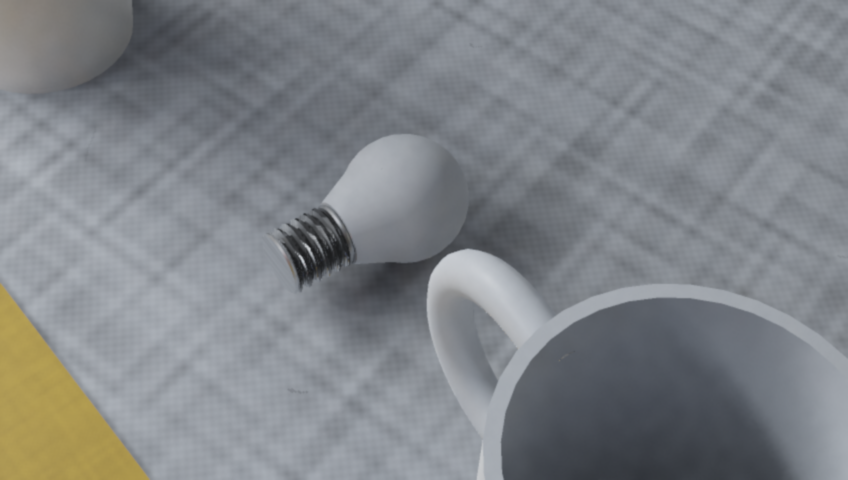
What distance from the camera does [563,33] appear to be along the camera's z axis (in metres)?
0.384

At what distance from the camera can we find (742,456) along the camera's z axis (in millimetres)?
265

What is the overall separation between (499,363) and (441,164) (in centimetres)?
5.1

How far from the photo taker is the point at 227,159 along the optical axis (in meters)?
0.350

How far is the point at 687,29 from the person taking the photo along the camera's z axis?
387mm

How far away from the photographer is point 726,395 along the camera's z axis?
0.833 ft

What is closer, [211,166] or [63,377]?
[63,377]

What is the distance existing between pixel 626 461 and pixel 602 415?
0.078 feet

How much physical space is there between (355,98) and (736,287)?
0.118 m

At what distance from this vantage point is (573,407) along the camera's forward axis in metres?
0.260

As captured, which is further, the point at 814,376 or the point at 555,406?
the point at 555,406

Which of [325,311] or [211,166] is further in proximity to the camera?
[211,166]

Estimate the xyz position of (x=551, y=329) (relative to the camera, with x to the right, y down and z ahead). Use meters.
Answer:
(0.023, 0.016, 0.228)

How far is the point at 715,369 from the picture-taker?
24.9cm

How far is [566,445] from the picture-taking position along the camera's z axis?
0.274 m

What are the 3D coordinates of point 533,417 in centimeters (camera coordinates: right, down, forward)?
(2.1, 3.4, 25.0)

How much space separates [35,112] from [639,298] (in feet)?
0.652
